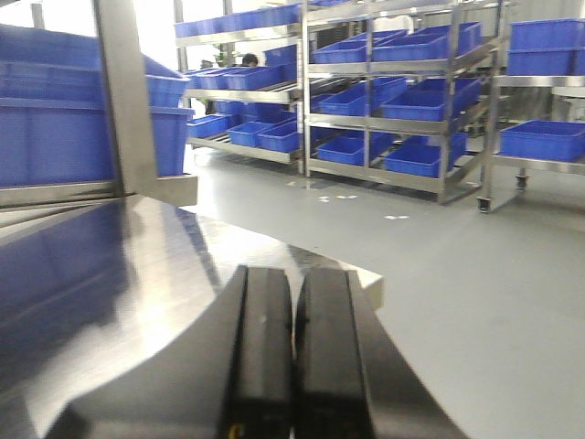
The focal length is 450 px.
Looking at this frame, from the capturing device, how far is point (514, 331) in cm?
166.7

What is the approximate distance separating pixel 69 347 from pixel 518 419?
1340mm

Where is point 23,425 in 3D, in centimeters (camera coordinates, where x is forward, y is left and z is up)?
(28.5, 16.3, -14.2)

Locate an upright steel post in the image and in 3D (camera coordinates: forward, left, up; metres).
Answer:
(123, 91), at (0.742, 0.259, 0.173)

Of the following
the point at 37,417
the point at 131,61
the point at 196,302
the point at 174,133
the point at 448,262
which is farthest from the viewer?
the point at 448,262

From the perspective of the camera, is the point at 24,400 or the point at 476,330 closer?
the point at 24,400

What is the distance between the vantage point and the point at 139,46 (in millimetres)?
777

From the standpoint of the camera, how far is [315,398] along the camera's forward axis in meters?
0.074

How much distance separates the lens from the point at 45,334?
37.5 cm

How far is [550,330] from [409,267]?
2.087 feet

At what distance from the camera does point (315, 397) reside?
2.93 inches

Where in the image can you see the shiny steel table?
[138,303]

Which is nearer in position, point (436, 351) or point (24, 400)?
point (24, 400)

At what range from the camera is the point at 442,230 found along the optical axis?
2.575 meters

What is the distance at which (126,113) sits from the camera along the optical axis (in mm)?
745

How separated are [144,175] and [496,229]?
7.436ft

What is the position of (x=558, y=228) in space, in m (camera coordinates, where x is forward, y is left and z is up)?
(2.546, -1.523, -0.167)

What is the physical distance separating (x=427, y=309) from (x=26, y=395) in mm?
1719

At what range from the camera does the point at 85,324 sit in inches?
15.27
